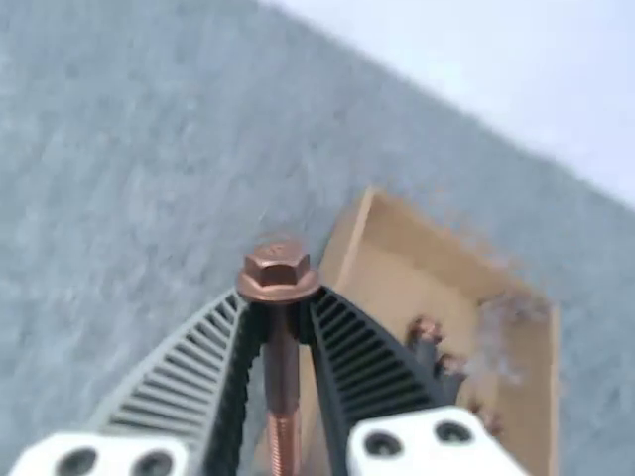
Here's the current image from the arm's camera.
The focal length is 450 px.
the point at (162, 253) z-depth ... 22.5 cm
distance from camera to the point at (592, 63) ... 35.2 cm
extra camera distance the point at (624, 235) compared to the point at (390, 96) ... 7.9 cm
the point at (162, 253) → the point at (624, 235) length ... 44.1 cm
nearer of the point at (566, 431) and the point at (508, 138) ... the point at (566, 431)
